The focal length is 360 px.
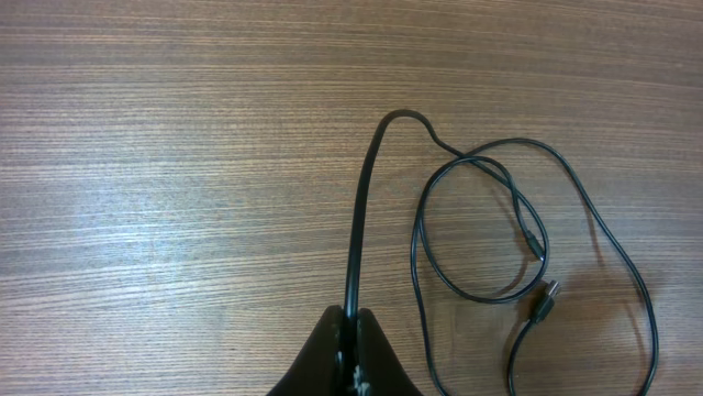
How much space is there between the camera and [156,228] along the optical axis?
9.45 inches

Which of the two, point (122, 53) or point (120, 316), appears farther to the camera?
point (122, 53)

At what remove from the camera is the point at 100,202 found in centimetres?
23.7

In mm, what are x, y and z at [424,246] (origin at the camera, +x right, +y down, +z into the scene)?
(53, 35, 261)

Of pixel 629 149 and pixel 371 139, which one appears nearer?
pixel 371 139

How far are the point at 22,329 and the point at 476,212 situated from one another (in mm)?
314

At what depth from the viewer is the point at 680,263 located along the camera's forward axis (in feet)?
0.953

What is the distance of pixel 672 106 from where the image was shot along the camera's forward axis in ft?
1.017

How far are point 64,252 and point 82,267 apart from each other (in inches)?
0.62

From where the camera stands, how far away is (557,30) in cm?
30.4

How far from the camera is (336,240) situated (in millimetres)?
255

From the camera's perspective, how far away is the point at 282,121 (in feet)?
0.857

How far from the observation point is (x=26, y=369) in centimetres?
21.9

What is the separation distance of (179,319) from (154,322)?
0.052 feet

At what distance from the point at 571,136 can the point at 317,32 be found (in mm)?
223

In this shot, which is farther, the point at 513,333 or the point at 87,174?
the point at 513,333

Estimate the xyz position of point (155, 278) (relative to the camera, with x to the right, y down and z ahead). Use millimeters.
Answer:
(-131, 53, 236)

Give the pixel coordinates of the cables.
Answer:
(361, 221)
